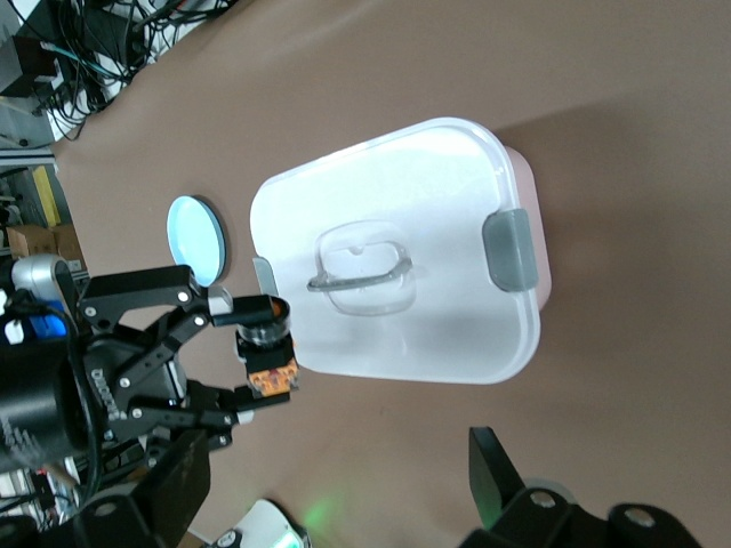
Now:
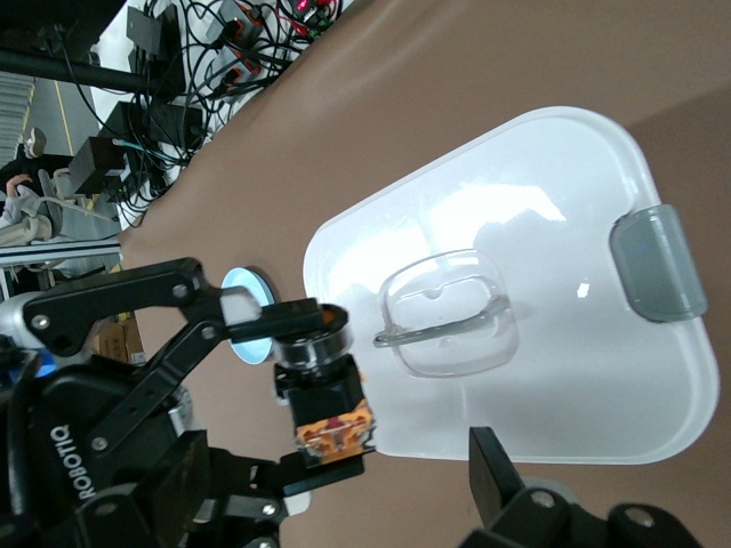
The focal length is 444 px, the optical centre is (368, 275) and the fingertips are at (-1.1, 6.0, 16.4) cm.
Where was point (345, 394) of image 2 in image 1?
[282, 356]
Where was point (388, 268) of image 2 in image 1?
[322, 224]
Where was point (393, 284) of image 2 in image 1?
[326, 239]
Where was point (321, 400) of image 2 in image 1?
[266, 359]
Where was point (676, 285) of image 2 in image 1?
[519, 269]
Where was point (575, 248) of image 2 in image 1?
[459, 232]
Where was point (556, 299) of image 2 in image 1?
[444, 267]
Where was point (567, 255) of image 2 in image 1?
[453, 236]
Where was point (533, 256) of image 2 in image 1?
[431, 233]
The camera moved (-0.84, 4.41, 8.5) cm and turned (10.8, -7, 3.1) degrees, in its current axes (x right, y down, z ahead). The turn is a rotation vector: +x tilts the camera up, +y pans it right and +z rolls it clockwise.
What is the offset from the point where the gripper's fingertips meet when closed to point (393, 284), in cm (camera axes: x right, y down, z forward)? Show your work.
In image 1: (326, 239)
Lens distortion: small
Corrected for the turn = (326, 239) rotated by (-10.8, 7, -3.1) degrees = (381, 324)
Disparity in y = 324 - 284 = 40 px
Pixels from centre = 324 - 275 = 49 px
Depth = (focal length * move down - pixels from centre * move ahead) / disparity = (444 * 4.41 - 49 * 8.5) / 40 = (1958.04 - 416.5) / 40 = 1541.54 / 40 = 38.5 cm
Right of the camera = (x - centre x) * depth / focal length = (393 - 368) * 38.5 / 444 = 2.2 cm
Down from the camera = (y - centre y) * depth / focal length = (284 - 275) * 38.5 / 444 = 0.8 cm
Offset = (right, down, depth) - fingertips = (2.2, 0.8, 38.5) - (-1.1, 6.0, 16.4) = (3.3, -5.2, 22.1) cm
If I closed now, would that point be between the fingertips? no
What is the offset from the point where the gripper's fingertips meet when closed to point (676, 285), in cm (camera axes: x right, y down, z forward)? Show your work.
In image 1: (519, 269)
Lens distortion: small
Corrected for the turn = (519, 269) rotated by (-10.8, 7, -3.1) degrees = (587, 345)
Disparity in x = 587 - 676 = -89 px
Pixels from centre = 587 - 368 = 219 px
Depth = (focal length * move right - pixels from centre * move ahead) / disparity = (444 * (-0.84) - 219 * 8.5) / (-89) = (-372.96 - 1861.5) / (-89) = -2234.46 / (-89) = 25.1 cm
Right of the camera: about 17.7 cm
Down from the camera: about 0.6 cm
Offset = (right, down, depth) - fingertips = (17.7, 0.6, 25.1) - (-1.1, 6.0, 16.4) = (18.8, -5.4, 8.7) cm
If I closed now, would that point be between the fingertips? no
